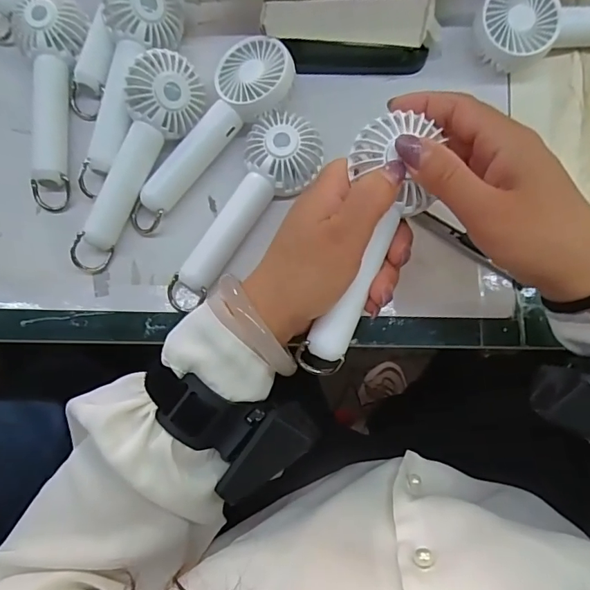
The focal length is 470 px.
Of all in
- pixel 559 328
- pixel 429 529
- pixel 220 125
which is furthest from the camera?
pixel 220 125

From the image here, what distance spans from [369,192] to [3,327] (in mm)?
294

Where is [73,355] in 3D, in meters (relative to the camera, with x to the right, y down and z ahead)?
(-0.308, 0.084, 0.639)

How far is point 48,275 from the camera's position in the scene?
35.8 centimetres

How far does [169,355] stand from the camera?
263 mm

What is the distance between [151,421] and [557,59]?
1.273 ft

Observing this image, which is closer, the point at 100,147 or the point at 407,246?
the point at 407,246

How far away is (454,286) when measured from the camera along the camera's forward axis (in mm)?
352

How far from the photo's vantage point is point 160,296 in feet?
1.16

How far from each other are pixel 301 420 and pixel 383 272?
0.10 meters

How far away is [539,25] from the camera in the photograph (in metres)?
0.35

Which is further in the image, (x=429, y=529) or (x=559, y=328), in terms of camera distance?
(x=559, y=328)

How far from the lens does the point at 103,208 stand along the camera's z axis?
345 millimetres

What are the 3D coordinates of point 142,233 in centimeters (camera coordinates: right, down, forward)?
(-11.7, -4.6, 36.0)

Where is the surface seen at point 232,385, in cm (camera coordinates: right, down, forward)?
(-3.5, 5.1, 25.7)

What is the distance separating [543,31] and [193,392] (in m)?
0.35

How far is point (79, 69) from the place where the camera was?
36.8 cm

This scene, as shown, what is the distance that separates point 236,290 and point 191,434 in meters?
0.08

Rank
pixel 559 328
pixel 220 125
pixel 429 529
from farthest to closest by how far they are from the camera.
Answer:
pixel 220 125
pixel 559 328
pixel 429 529

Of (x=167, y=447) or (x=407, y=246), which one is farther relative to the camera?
(x=407, y=246)

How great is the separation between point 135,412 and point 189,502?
2.46 inches

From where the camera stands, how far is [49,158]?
0.36 m

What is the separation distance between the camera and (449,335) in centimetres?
35.4
